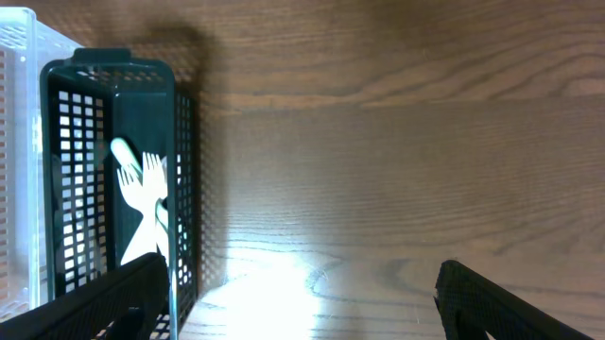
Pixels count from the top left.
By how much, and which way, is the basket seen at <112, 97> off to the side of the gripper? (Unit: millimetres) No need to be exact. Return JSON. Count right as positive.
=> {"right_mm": -225}
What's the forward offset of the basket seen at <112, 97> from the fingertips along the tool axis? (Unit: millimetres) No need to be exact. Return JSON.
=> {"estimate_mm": 291}
